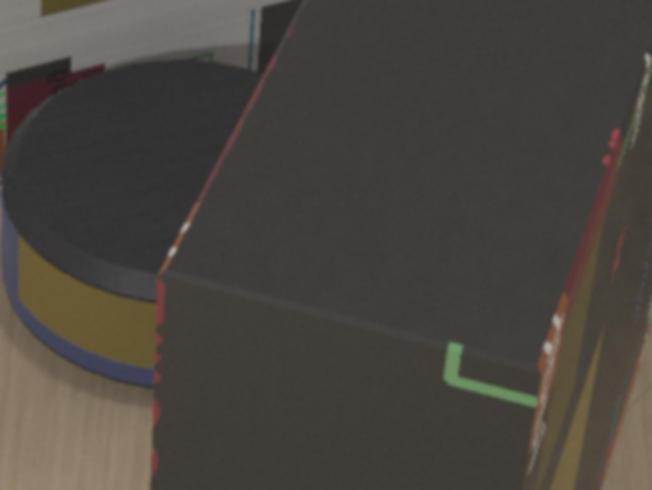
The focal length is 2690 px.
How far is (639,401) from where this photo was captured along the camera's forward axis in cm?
61.4

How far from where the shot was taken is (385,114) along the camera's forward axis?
16.09 inches

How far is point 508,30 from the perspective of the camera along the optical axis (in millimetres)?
427

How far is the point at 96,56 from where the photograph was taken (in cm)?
63.7

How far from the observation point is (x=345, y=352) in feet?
1.240
